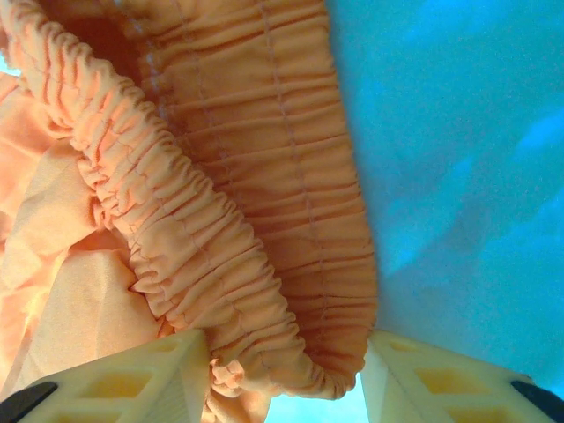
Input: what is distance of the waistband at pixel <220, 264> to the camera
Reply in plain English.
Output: The waistband at pixel <220, 264> appears at a camera distance of 0.079m.
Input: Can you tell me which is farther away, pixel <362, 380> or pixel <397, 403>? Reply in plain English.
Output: Looking at pixel <362, 380> and pixel <397, 403>, the one further back is pixel <362, 380>.
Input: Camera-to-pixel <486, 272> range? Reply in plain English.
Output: The estimated depth of pixel <486, 272> from the camera is 0.079m.
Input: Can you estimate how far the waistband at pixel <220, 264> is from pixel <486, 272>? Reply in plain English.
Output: From pixel <486, 272> to the waistband at pixel <220, 264> it is 0.061m.
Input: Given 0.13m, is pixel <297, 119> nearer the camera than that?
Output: Yes.
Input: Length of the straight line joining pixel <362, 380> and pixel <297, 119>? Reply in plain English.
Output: Measured point to point, pixel <362, 380> and pixel <297, 119> are 0.068m apart.
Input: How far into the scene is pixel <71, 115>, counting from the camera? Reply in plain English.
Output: Along the camera's viewing axis, pixel <71, 115> is 0.080m out.
